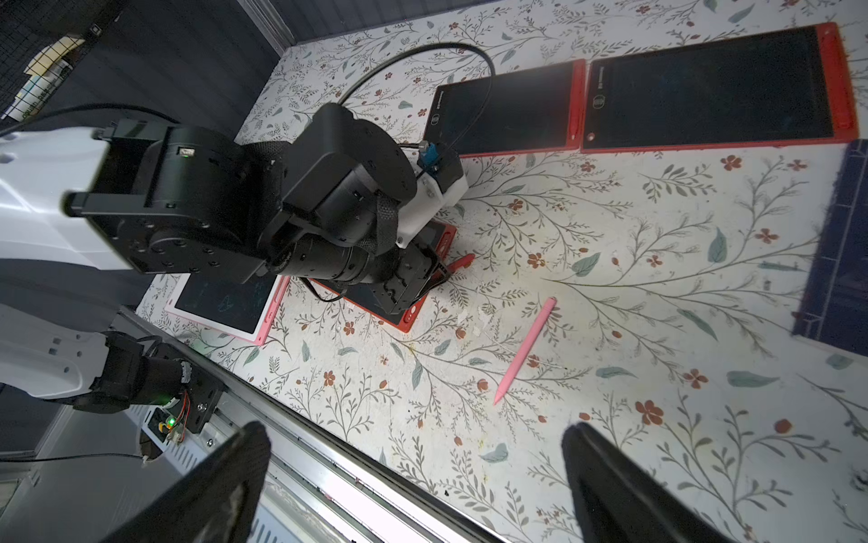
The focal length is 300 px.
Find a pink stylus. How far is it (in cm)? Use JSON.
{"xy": [525, 347], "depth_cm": 31.6}
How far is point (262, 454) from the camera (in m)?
0.091
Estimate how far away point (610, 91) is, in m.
0.380
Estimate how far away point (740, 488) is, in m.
0.224
